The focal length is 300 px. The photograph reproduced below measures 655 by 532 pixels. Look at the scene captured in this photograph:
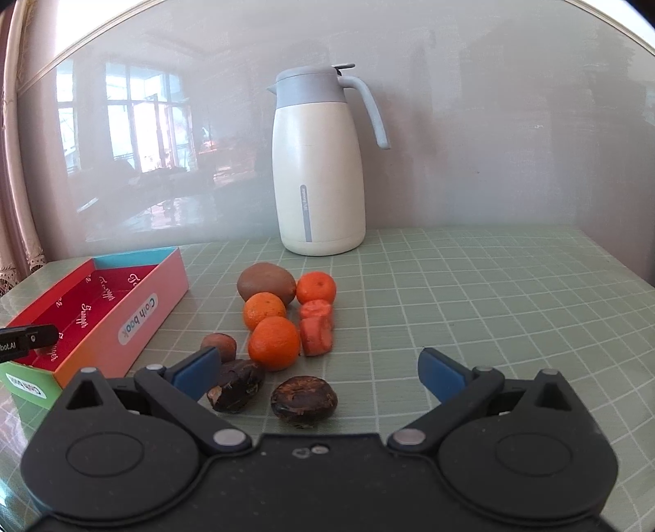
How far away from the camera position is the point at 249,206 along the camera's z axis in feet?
1.757

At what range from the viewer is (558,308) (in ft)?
0.816

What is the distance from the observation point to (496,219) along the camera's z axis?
19.61 inches

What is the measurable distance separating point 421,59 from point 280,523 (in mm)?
566

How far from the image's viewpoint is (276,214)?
538 millimetres

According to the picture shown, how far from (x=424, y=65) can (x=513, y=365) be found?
46.8 cm

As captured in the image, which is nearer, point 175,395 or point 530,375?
point 175,395

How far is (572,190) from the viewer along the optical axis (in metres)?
0.448

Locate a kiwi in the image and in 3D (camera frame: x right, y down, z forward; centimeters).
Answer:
[265, 285], at (-5.2, 0.6, 28.5)

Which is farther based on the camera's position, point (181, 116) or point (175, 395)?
point (181, 116)

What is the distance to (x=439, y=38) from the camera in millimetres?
370

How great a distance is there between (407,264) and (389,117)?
0.259 metres

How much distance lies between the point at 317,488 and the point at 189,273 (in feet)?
1.387

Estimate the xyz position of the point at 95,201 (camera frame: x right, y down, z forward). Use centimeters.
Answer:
(-52.4, -17.7, 55.1)

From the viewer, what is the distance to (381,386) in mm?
204

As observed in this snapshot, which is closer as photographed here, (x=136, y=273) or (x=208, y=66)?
(x=136, y=273)

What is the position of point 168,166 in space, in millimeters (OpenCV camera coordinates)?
(-294, -216, 511)

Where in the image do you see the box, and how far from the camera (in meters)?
(139, 319), 0.255 meters

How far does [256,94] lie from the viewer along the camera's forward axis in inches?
17.55
